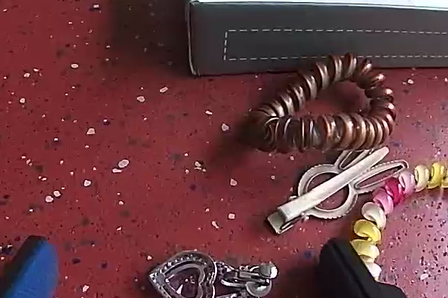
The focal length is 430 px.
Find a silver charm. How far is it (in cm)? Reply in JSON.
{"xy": [190, 279], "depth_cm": 11.7}
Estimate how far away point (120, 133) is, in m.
0.153
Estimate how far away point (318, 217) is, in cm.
12.9
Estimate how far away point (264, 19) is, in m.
0.141
